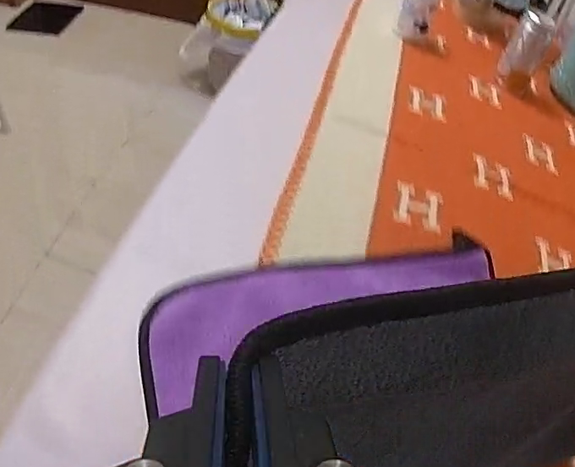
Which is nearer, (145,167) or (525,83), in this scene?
(525,83)

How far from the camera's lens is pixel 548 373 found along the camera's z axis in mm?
152

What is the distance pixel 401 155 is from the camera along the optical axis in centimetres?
50.3

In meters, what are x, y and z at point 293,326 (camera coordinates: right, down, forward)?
(0.002, 0.020, 0.111)

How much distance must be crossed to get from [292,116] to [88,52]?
1588mm

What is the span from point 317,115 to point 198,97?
1.294m

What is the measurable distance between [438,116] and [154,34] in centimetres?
168.0

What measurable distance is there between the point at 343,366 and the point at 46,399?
24.0 cm

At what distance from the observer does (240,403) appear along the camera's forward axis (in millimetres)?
103

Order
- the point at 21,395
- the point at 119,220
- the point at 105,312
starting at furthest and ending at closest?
the point at 119,220, the point at 21,395, the point at 105,312

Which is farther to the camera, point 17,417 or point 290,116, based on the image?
point 290,116

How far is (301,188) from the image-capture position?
17.45 inches

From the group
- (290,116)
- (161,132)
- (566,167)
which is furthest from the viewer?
(161,132)

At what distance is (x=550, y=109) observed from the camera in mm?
656

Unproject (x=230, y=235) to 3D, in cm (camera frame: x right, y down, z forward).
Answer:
(-4.3, 0.1, 39.6)

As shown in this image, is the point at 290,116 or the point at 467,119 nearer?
the point at 290,116

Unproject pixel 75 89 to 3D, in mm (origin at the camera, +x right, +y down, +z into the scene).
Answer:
(-716, -499, 1632)

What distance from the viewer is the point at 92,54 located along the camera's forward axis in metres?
1.782

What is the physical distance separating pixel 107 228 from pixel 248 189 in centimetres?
96.9

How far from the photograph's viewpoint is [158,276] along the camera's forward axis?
0.359 m

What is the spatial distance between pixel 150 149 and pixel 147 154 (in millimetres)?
30

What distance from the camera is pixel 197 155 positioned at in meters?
0.445

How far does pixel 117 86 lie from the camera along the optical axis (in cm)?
168.4
